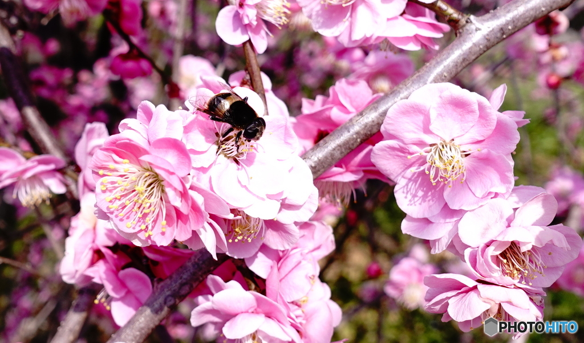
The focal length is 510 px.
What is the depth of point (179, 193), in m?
0.082
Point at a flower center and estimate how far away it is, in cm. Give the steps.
Position in the image: (136, 195)
Edges: (111, 164), (163, 231)
Size in pixels = √((163 - 111)² + (231 - 164)²) = 85 px
True size ≈ 1.5 cm
Depth = focal length · true size / size in pixels = 510 · 1.5 / 85 = 9.0 cm
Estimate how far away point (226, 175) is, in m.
0.088
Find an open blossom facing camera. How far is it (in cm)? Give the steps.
Position in the image: (446, 151)
Edges: (371, 154), (515, 146)
Size in pixels = √((515 - 371)² + (154 - 146)²) = 144 px
True size ≈ 2.7 cm
Depth = focal length · true size / size in pixels = 510 · 2.7 / 144 = 9.6 cm
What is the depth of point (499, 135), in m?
0.094
